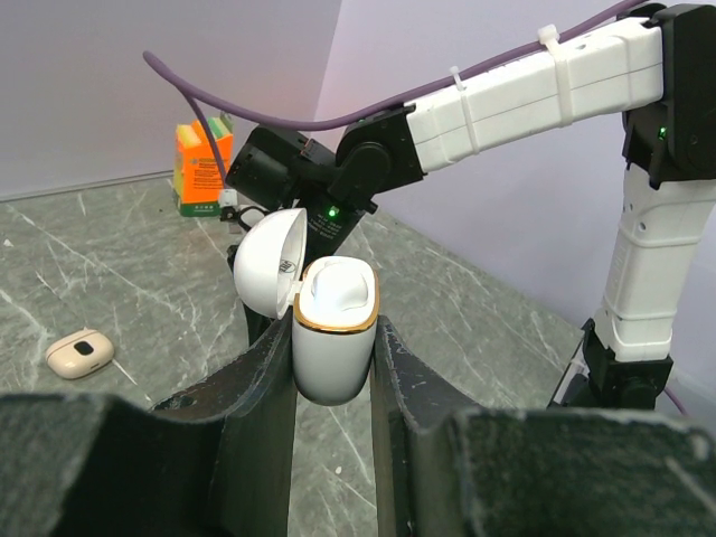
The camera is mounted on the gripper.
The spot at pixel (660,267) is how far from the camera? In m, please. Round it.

0.39

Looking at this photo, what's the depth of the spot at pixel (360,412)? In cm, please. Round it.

48

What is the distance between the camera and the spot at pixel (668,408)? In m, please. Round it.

0.64

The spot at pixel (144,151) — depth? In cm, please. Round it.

76

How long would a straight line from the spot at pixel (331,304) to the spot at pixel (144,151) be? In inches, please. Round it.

30

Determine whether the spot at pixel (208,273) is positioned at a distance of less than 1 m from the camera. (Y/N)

Y

